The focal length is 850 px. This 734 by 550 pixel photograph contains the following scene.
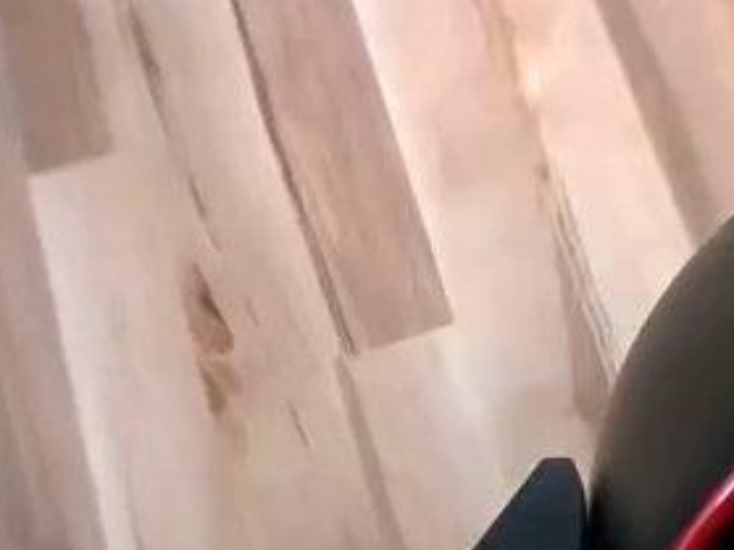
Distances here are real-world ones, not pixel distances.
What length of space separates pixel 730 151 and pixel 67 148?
0.242m

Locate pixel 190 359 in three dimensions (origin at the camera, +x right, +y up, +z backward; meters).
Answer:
(-0.059, -0.030, -0.310)

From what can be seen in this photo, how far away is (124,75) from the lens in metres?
0.349

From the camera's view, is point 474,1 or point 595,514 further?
point 474,1

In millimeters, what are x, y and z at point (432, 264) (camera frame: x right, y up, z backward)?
(24, 3, -303)

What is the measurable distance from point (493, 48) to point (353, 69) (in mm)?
52

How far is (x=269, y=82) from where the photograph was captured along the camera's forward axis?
0.337 metres

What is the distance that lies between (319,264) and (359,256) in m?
0.014

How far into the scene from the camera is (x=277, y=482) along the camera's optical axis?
11.43 inches

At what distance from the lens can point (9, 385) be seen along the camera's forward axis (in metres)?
0.319

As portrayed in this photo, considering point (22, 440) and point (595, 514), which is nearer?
point (595, 514)

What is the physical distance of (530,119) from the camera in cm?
31.2

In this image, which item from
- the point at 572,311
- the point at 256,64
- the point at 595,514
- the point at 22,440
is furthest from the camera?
the point at 256,64

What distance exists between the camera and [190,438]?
0.301 m

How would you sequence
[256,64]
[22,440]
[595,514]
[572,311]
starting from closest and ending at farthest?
[595,514], [572,311], [22,440], [256,64]

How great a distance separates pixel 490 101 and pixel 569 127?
1.21 inches

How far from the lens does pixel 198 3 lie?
35.2 centimetres

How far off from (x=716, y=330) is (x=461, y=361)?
21.2 centimetres

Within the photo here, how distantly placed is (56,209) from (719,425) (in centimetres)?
30.4

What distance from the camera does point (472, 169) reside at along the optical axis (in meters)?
0.311

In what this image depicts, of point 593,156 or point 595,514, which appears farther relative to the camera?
point 593,156

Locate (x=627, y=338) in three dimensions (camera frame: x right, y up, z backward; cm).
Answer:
(8.9, -2.1, -28.1)

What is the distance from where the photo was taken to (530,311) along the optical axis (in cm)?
29.1
